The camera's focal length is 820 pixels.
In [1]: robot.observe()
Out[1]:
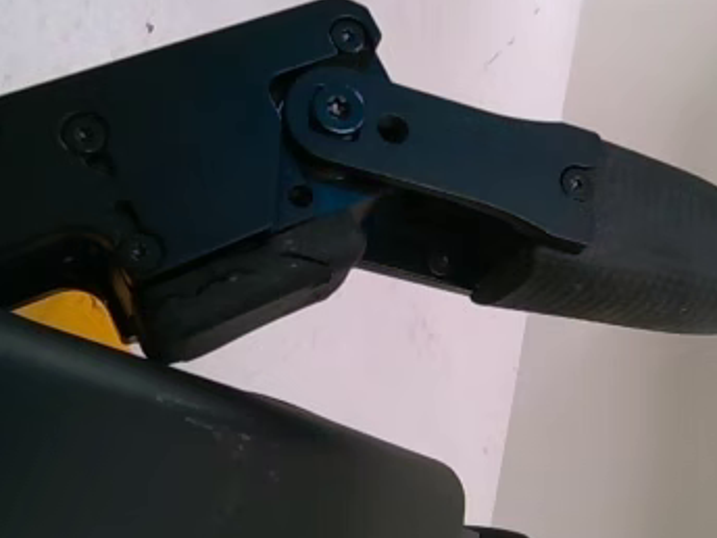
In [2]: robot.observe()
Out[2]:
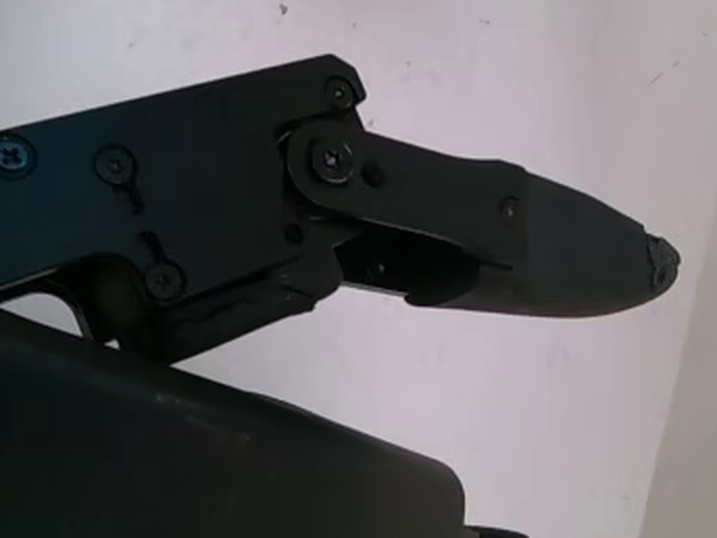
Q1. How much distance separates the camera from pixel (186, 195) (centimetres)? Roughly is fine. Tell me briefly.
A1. I'd say 8 cm.

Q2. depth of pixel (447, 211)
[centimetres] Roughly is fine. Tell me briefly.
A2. It's roughly 10 cm from the lens.

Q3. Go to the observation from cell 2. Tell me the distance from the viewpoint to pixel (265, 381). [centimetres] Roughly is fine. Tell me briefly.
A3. It's about 25 cm away.

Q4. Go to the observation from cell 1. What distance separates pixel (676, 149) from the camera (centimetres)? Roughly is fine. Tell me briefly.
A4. Close to 98 cm.

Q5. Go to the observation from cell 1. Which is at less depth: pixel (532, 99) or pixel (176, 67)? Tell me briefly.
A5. It looks like pixel (176, 67) is nearer.

